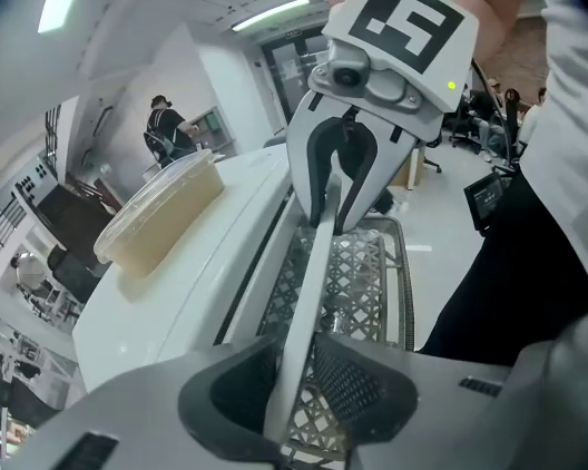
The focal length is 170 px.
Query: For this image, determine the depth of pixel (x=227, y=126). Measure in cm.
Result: Pixel (x=227, y=126) sits about 243.5 cm away.
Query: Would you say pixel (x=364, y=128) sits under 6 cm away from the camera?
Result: No
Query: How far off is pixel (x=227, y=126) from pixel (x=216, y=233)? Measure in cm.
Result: Around 305.9 cm.
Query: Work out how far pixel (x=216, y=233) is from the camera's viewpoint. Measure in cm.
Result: Depth: 14.4 cm.
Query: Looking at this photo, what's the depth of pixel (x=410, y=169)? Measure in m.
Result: Maybe 1.424 m.
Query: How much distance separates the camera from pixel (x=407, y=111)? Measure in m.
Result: That's 0.095 m.
